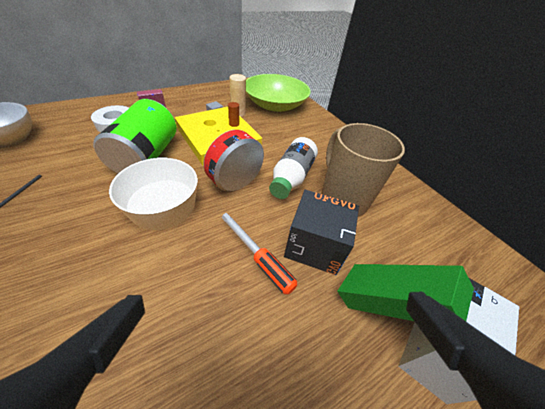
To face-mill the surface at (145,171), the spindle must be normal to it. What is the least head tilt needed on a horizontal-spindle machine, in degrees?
11°
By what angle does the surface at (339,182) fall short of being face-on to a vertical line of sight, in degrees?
88°
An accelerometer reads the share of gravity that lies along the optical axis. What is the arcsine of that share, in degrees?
47°
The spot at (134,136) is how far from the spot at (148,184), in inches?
3 inches
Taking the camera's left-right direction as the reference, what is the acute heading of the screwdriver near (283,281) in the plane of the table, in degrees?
49°
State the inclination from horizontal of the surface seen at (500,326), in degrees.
0°
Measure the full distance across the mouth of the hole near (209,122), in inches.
1 inch
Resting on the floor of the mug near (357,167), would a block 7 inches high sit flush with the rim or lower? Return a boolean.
False
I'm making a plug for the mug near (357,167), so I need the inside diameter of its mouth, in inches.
3 inches
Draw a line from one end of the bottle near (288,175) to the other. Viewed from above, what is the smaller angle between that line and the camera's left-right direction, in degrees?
66°
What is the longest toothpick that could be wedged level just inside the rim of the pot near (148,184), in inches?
4 inches
